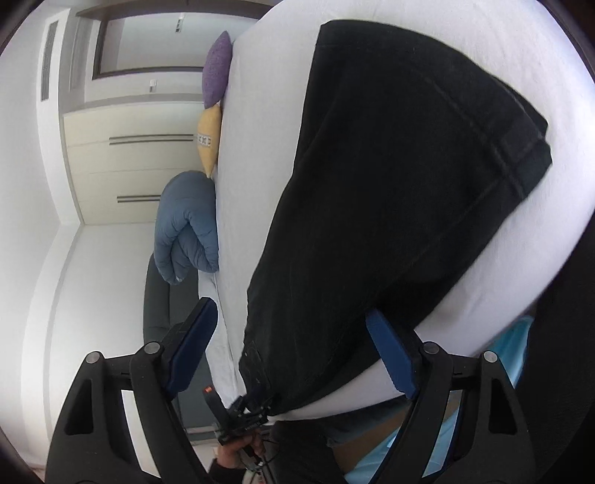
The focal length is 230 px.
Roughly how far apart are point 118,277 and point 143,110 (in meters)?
1.882

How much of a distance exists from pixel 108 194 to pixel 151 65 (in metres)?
1.810

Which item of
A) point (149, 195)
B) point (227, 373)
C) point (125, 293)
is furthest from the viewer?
point (149, 195)

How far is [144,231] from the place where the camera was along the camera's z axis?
2.688 m

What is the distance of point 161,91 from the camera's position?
204.1 centimetres

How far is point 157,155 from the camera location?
7.777ft

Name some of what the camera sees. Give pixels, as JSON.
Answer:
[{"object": "bed", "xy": [267, 111]}]

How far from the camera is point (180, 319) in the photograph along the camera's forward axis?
177.6 cm

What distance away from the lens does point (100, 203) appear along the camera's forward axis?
2.323 m

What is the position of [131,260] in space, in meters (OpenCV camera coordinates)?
(-1.961, 0.239, 2.256)

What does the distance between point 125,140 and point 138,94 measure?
2.006 feet

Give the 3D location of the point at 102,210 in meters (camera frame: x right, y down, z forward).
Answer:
(-2.724, -0.429, 2.402)

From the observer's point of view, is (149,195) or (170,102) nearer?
(170,102)

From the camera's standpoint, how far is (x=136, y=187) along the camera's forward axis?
2517 millimetres

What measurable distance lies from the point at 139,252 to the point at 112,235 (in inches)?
22.14

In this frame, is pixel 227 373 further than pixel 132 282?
No

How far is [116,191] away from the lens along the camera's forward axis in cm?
236.7

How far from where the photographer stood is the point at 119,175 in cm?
225.5
